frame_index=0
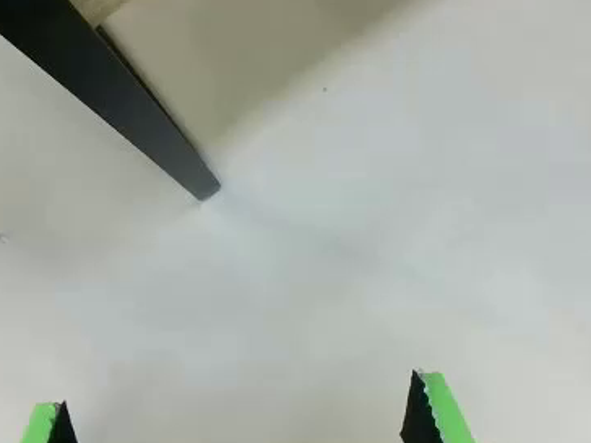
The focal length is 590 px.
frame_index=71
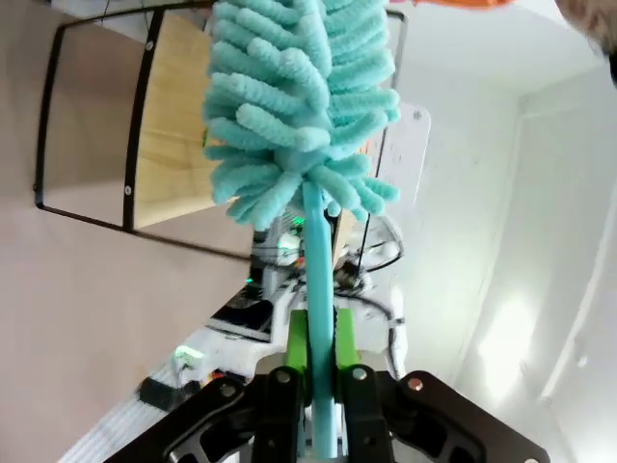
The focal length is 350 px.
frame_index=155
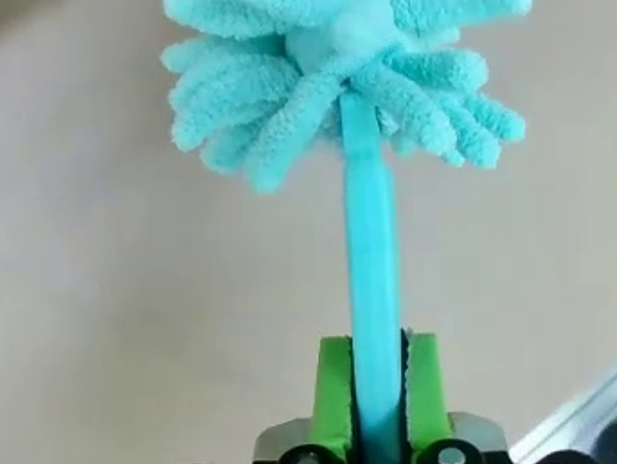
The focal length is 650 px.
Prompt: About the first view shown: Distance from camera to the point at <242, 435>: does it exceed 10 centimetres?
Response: yes

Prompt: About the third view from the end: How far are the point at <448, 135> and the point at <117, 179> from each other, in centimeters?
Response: 14.2

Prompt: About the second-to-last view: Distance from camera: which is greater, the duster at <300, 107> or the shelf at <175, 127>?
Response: shelf

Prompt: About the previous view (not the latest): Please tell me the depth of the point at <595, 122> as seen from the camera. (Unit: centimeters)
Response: 175.6

